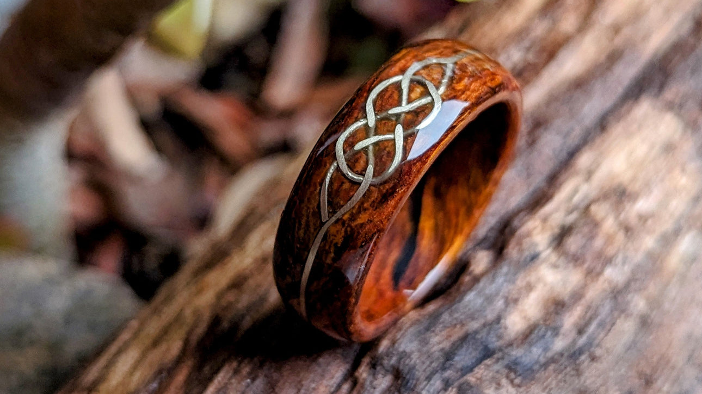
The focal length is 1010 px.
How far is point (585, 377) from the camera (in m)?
0.07
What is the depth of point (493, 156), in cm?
8.2
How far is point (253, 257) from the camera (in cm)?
8.5
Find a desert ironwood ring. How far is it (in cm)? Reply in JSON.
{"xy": [396, 188], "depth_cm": 6.8}
